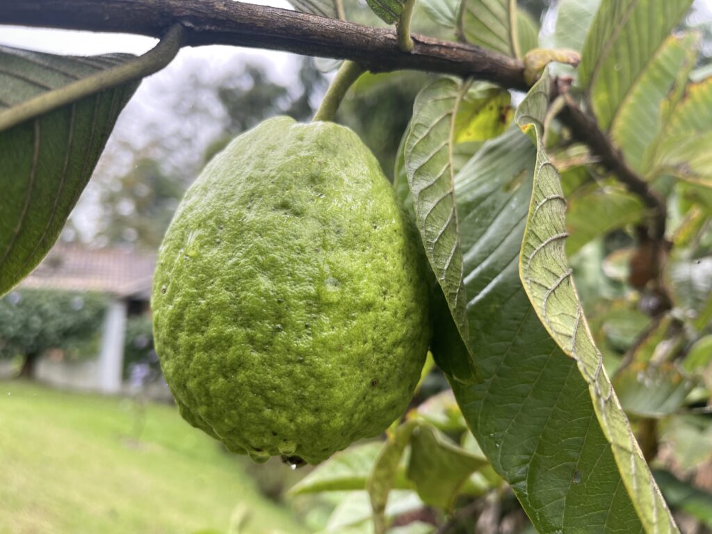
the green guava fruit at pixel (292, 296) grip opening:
6.8 cm
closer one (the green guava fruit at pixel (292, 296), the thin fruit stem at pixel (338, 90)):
the green guava fruit
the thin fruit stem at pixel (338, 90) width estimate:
0.5 cm
